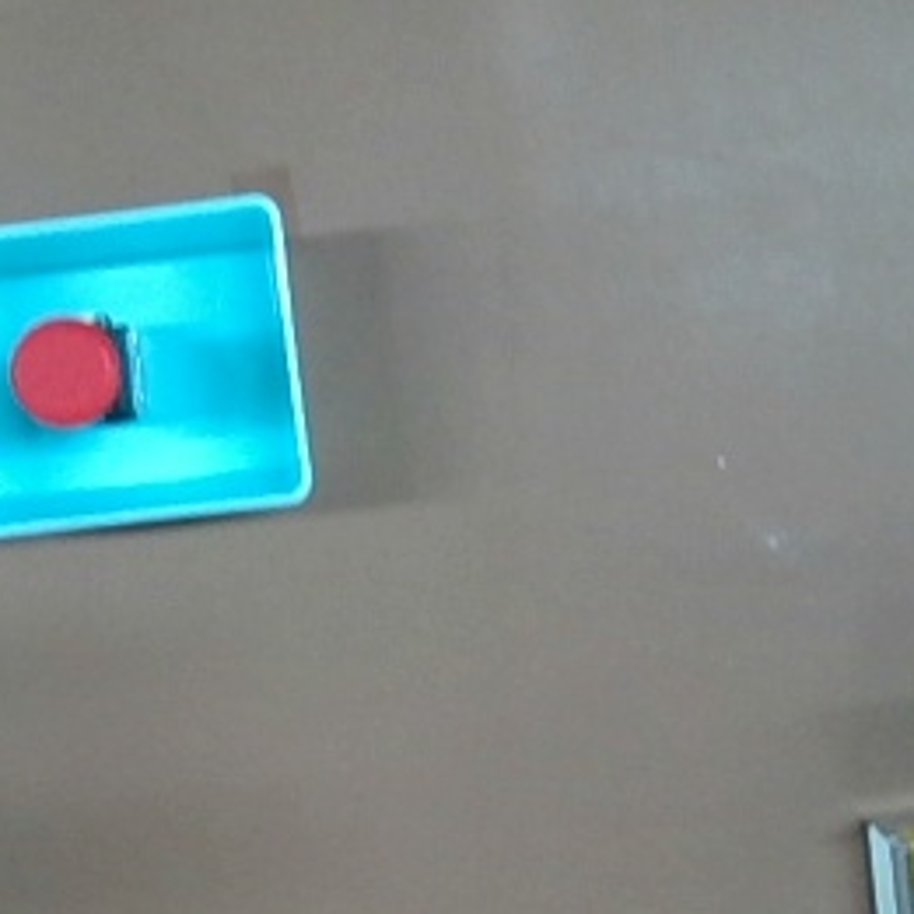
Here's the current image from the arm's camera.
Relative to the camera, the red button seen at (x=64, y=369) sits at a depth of 47.5cm.
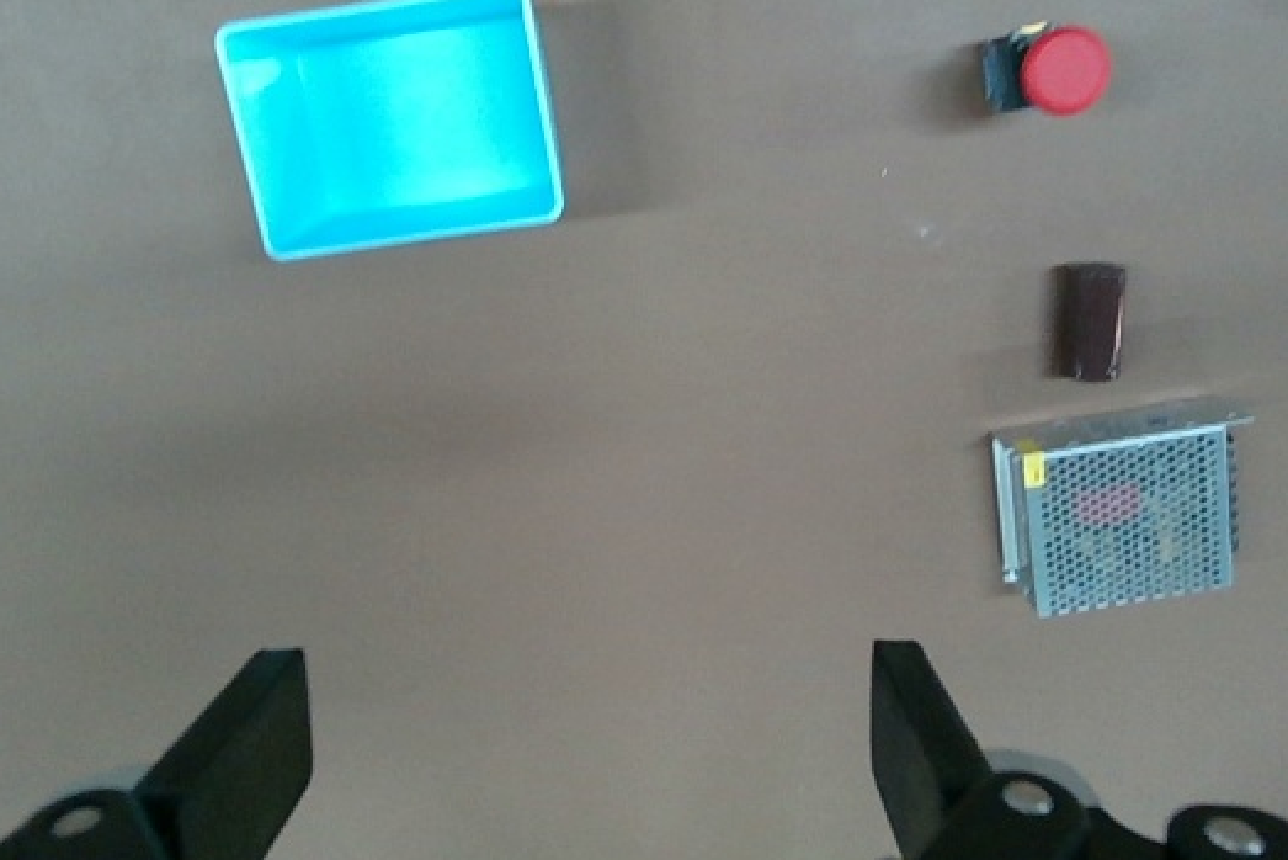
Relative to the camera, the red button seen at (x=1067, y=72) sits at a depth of 42.3cm.
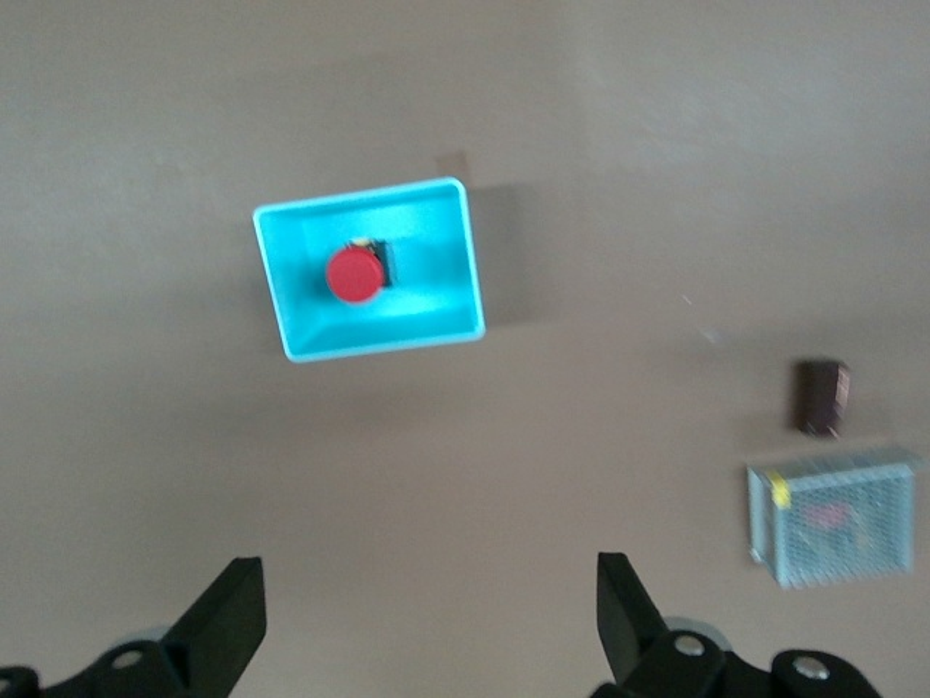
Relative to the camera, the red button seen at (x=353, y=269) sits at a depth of 37.6cm.
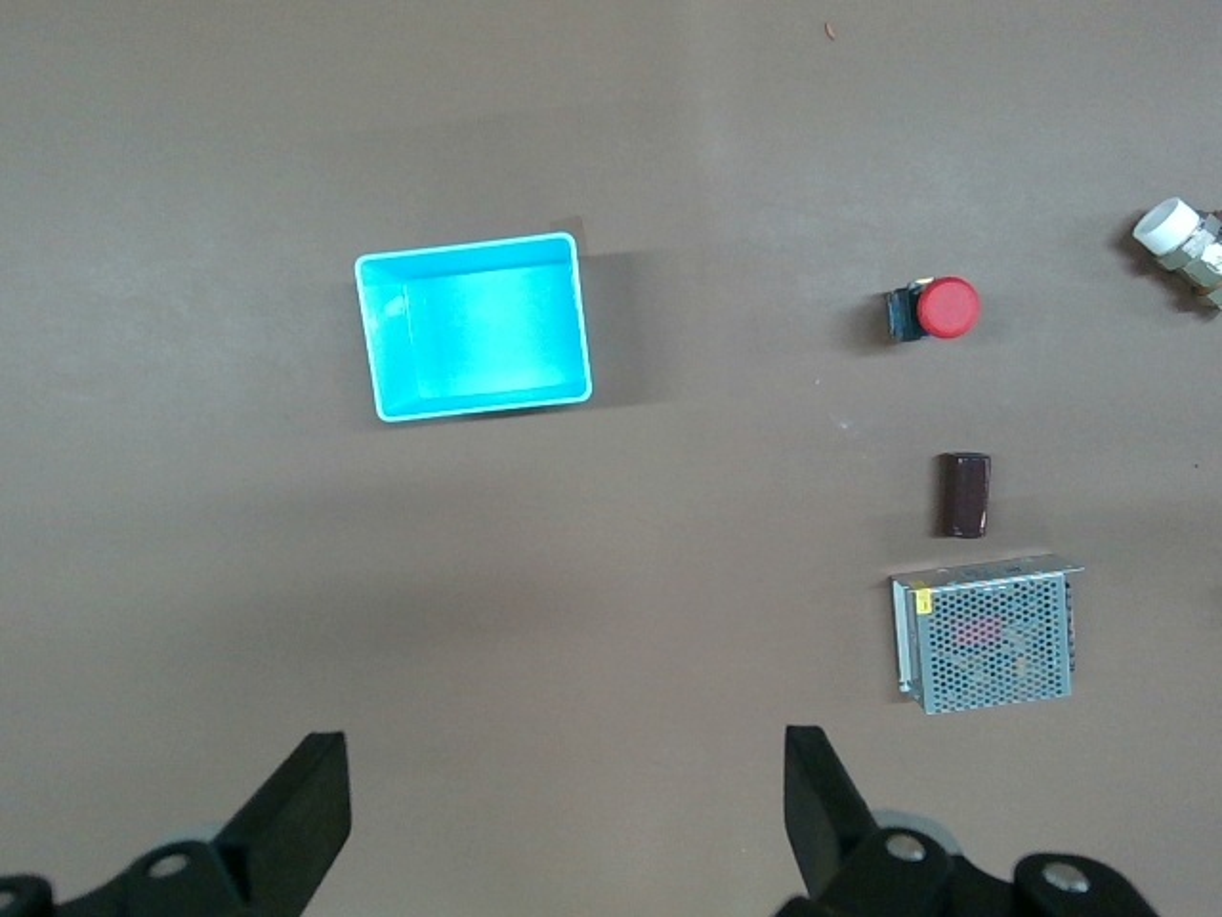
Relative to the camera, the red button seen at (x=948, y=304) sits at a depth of 46.8cm.
